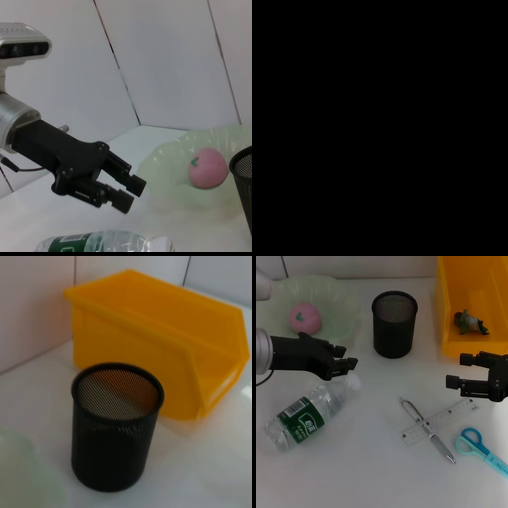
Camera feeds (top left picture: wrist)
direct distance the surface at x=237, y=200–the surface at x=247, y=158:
4.3 inches
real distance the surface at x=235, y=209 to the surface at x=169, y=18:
15.9 inches
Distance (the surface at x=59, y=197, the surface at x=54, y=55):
14.2 inches
